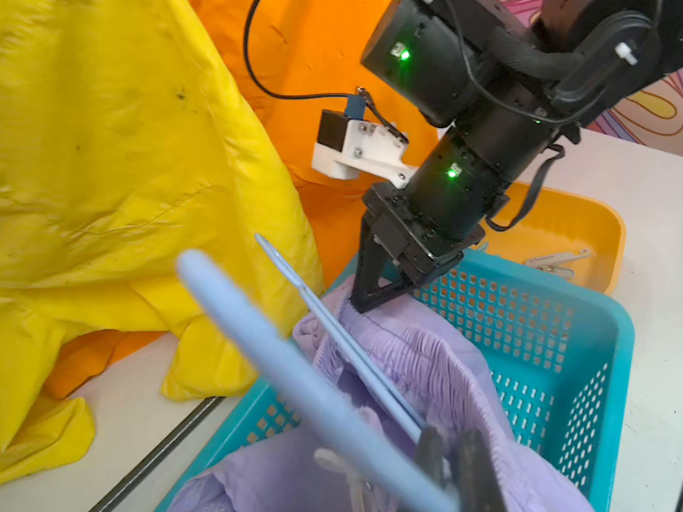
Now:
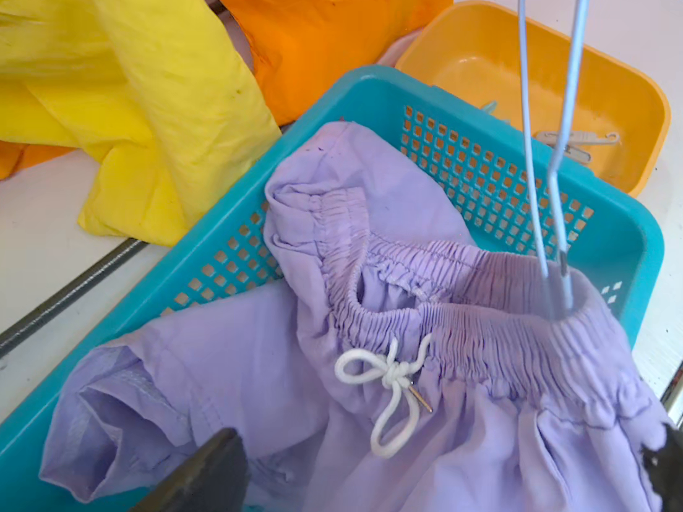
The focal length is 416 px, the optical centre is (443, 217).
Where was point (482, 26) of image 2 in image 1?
hidden
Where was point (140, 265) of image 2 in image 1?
[207, 428]
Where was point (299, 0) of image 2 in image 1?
[327, 197]
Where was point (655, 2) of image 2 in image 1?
[601, 145]
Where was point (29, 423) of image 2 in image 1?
out of view
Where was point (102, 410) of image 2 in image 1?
out of view
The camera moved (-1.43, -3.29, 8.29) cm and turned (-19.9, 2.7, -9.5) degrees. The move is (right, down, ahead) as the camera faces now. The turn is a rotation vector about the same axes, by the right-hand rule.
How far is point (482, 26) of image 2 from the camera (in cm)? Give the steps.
In image 1: hidden, so can't triangulate
Estimated depth ≈ 45.6 cm
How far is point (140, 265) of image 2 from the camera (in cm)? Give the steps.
In image 1: (207, 428)
Lens distortion: small, but non-square pixels can throw off triangulation
Estimated depth ≈ 34.8 cm
